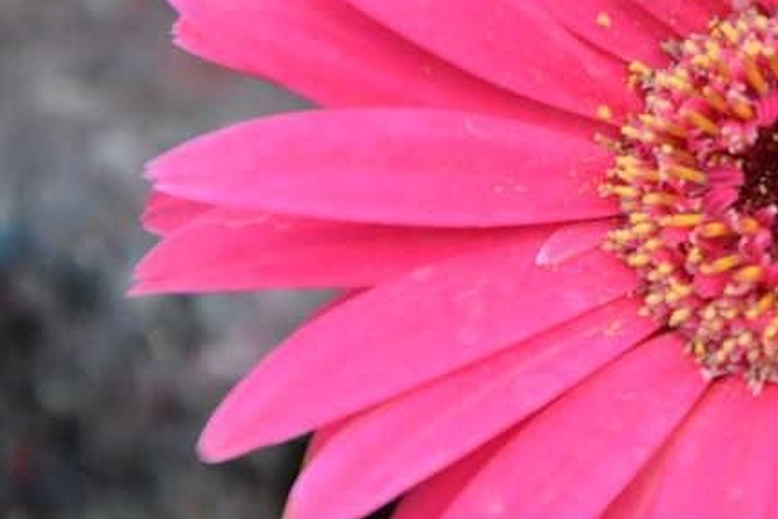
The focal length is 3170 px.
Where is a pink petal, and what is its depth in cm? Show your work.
Pixel: (392, 169)
Edge pixels: (151, 164), (601, 173)
Apparent size = √((601 - 151)² + (173 - 164)²) = 450 px
Actual size ≈ 3.0 cm
Depth = focal length × actual size / apparent size = 3170 × 3.0 / 450 = 21.1 cm
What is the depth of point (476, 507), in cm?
20.5
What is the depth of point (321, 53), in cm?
21.6
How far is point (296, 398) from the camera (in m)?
0.20
